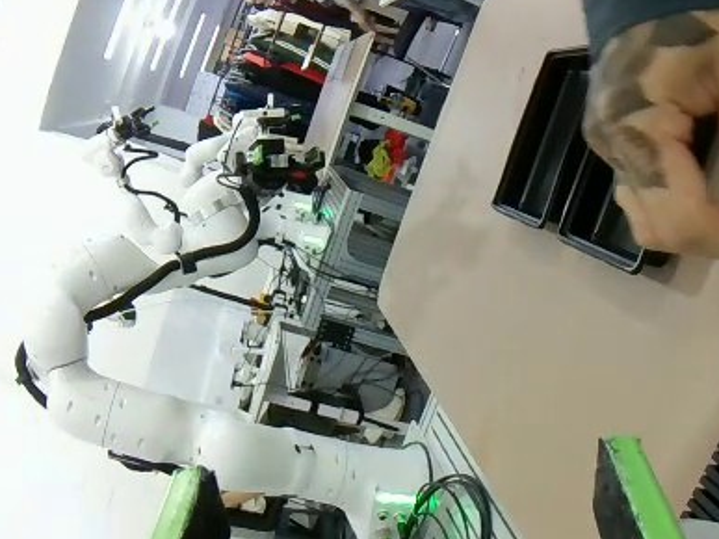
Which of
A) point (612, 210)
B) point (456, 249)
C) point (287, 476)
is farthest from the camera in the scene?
point (287, 476)

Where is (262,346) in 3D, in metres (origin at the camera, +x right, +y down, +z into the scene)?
(-0.415, 0.325, 2.840)

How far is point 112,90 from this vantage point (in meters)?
5.297

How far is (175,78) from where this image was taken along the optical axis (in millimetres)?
6916

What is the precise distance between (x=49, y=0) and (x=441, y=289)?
3855mm

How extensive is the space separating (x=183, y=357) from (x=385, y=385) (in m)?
1.025

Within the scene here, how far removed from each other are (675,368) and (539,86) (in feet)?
1.297

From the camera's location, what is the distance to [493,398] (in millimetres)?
664

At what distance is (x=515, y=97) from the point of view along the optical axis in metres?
0.845

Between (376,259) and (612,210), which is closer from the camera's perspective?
(612,210)

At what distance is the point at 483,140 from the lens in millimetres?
908

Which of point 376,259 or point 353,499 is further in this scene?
point 376,259

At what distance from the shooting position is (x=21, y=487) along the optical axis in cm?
340.9

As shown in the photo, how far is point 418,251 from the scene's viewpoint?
3.415ft

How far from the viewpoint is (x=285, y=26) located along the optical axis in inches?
151.99

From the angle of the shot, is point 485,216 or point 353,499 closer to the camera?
point 485,216

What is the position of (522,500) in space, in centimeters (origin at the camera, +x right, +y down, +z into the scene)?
(14.0, 20.3, 55.2)

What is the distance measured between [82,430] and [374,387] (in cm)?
238.3

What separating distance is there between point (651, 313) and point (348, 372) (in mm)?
2939

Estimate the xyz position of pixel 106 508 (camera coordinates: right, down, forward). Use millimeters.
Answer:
(-1480, 1343, 3524)

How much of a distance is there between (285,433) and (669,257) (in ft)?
2.386

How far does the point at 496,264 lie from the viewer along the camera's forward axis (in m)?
0.754

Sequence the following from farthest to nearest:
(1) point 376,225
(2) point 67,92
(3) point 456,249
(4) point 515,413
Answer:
1. (2) point 67,92
2. (1) point 376,225
3. (3) point 456,249
4. (4) point 515,413
